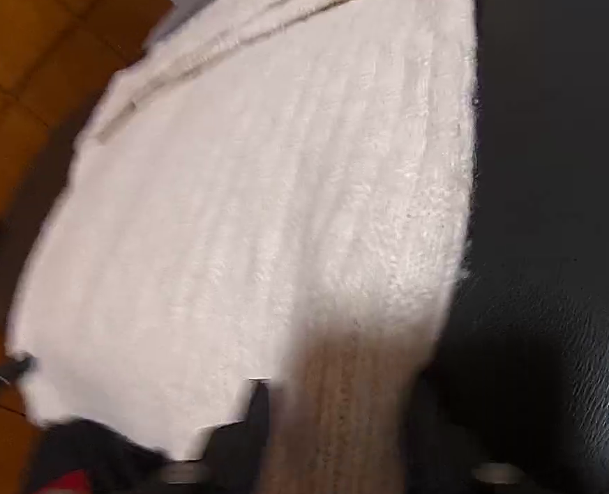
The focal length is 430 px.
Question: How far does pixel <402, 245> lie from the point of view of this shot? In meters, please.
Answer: The depth is 0.150 meters.

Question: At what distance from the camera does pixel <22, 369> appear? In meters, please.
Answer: Estimated at 0.304 meters.

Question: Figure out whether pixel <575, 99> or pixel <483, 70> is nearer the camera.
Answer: Pixel <575, 99> is the nearer one.

